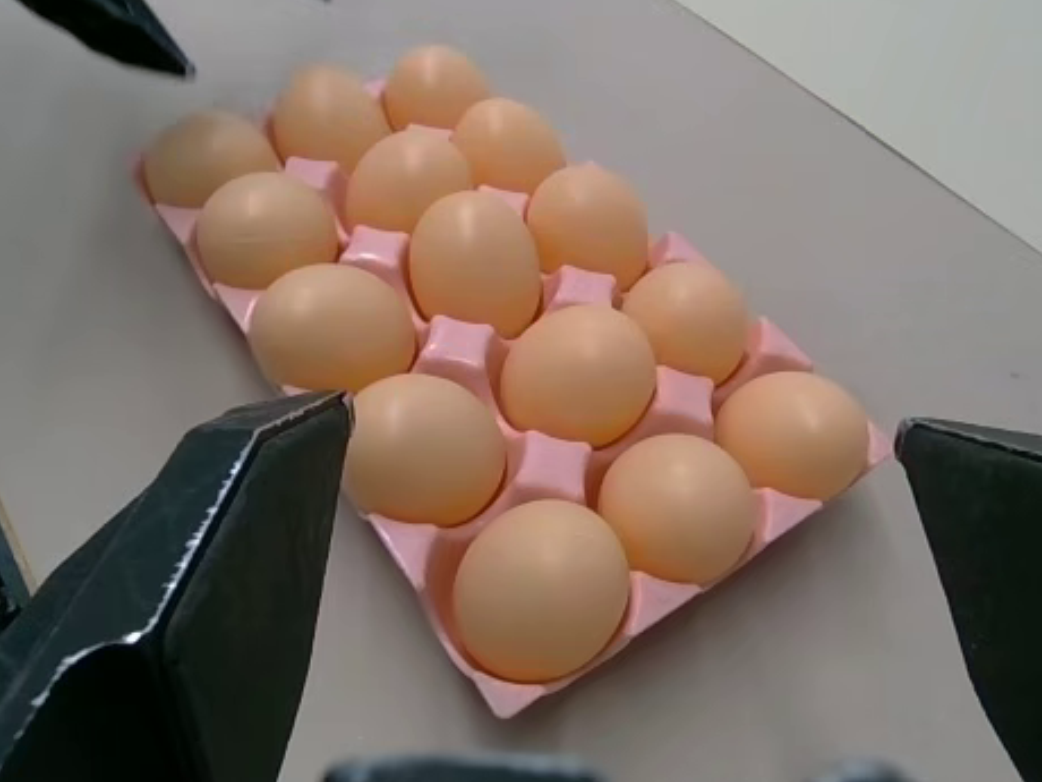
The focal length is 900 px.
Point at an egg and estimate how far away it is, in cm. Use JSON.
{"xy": [542, 581], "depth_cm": 19.8}
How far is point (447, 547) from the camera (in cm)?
21.7
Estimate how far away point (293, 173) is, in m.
0.302
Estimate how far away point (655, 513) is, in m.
0.216
